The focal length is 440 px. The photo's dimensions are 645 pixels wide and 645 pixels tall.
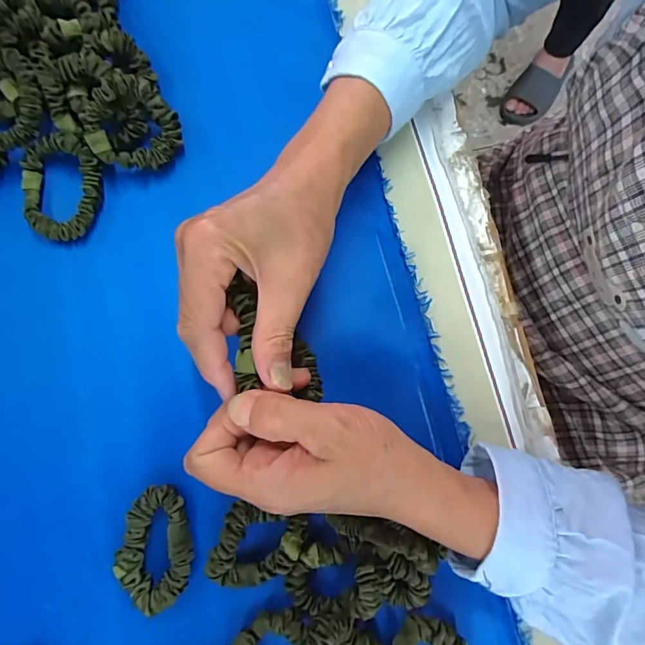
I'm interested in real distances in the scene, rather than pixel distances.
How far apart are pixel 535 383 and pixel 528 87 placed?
1.08m

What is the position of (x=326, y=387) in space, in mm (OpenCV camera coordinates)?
(3, 46, 314)

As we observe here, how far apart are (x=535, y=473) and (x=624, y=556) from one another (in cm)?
5.4

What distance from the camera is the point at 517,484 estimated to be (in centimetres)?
24.1

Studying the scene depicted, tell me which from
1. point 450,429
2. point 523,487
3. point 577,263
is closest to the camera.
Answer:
point 523,487

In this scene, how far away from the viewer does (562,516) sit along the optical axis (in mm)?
236

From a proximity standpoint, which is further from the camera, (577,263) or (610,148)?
(577,263)

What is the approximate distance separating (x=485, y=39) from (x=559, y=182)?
0.13m

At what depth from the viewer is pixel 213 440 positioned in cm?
22.5

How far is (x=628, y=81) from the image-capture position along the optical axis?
0.727 ft

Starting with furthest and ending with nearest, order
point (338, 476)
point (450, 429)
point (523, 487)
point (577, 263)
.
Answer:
point (577, 263)
point (450, 429)
point (523, 487)
point (338, 476)

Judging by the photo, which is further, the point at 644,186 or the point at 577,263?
the point at 577,263

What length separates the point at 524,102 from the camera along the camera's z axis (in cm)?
111.5

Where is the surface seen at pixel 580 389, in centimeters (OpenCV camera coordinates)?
(20.6, 5.4, 35.1)

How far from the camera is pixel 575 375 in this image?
0.35 m

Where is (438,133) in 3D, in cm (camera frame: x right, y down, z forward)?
(8.9, -14.4, 33.6)

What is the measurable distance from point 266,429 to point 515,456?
6.01 inches

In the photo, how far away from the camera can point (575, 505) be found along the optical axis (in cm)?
24.2

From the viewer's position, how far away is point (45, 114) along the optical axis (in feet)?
1.03

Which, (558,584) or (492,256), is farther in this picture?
(492,256)

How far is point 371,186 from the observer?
327 millimetres

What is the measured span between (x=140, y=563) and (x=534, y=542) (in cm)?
23.4
